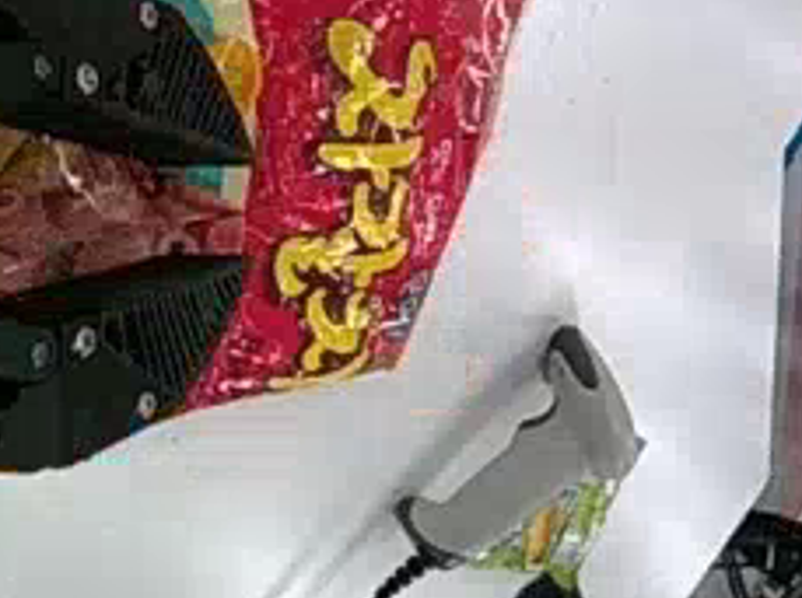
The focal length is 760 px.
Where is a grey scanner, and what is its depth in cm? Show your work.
Position in the image: (576, 445)
Edges: (442, 564), (610, 381)
Span in pixels = √((610 − 442)² + (564 − 381)²) = 248 px
Physical span ≈ 14.4 cm
Depth = focal length × physical span / span in pixels = 760 × 14.4 / 248 = 44.1 cm
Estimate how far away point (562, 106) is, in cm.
39.7
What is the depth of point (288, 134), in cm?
25.3
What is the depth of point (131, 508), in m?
0.30
